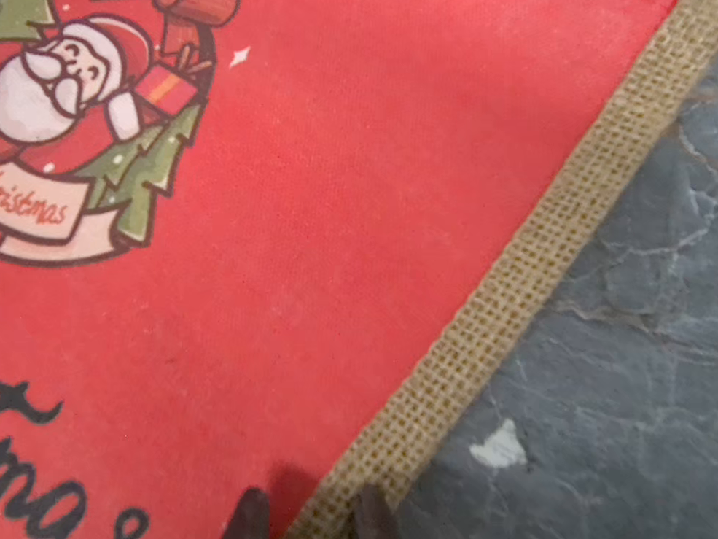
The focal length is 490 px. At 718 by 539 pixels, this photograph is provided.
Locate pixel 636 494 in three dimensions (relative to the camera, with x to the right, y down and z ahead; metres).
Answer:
(0.053, 0.041, 0.105)

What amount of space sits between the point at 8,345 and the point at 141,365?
1.33 inches

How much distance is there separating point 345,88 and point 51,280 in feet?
0.279

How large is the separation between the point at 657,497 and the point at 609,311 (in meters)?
0.034

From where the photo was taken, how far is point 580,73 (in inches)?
4.82

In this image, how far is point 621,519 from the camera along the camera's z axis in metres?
0.104

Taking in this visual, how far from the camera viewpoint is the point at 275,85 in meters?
0.123

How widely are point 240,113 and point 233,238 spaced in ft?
0.104

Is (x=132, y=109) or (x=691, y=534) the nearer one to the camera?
(x=691, y=534)

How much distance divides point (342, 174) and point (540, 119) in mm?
48

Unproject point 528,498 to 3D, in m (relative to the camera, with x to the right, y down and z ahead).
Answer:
(0.033, 0.042, 0.105)

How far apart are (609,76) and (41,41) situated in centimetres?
15.4

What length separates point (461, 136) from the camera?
0.389 ft

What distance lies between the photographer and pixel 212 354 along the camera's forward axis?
10.7cm

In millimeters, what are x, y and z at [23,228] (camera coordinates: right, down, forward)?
(-86, -10, 116)

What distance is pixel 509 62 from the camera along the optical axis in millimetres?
122

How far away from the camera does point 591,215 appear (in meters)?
0.117

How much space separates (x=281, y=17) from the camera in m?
0.129

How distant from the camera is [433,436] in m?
0.104

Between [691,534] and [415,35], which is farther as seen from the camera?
[415,35]

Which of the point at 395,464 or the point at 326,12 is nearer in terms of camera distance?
the point at 395,464
